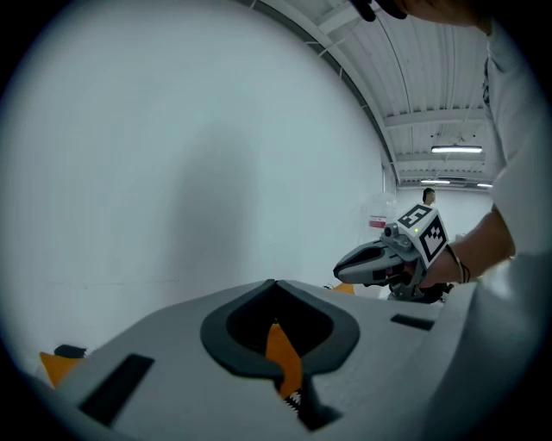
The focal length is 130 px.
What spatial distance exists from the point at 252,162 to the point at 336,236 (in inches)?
29.26

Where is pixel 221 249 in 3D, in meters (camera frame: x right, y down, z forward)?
(-0.189, 0.102, 0.418)

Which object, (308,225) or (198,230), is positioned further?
(308,225)

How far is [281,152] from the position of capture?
54.9cm

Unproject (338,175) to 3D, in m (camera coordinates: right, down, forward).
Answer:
(0.450, -0.324, 0.864)

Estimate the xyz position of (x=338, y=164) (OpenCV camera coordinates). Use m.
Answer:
(0.457, -0.405, 0.864)

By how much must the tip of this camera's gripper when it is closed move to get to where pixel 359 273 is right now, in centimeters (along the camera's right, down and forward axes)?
(11.9, 3.0, 6.2)

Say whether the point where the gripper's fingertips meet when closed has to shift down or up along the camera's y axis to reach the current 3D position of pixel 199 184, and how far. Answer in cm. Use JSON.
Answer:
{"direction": "up", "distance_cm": 16.3}

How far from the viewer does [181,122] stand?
0.990ft

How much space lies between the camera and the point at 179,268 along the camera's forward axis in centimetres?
33.3

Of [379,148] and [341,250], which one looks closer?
[341,250]

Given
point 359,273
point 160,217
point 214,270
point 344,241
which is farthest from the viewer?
point 344,241

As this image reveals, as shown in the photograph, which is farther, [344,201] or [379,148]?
[379,148]

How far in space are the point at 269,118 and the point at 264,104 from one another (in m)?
0.07

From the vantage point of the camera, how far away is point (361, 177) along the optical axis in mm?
1178

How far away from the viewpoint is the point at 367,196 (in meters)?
1.30

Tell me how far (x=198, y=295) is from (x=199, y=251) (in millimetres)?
161

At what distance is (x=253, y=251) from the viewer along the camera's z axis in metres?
0.49

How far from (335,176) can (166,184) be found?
3.018 feet

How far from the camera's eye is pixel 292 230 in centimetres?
61.2

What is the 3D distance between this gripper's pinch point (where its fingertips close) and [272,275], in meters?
0.48

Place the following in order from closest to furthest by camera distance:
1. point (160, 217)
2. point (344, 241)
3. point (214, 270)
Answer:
point (160, 217)
point (214, 270)
point (344, 241)

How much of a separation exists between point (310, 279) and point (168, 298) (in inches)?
27.18

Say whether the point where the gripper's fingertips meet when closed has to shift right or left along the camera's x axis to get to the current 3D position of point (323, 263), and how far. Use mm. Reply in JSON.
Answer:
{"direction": "right", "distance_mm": 298}

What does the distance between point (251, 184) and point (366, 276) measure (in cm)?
44.6

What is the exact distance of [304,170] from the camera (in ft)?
2.11

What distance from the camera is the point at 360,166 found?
117.1 cm
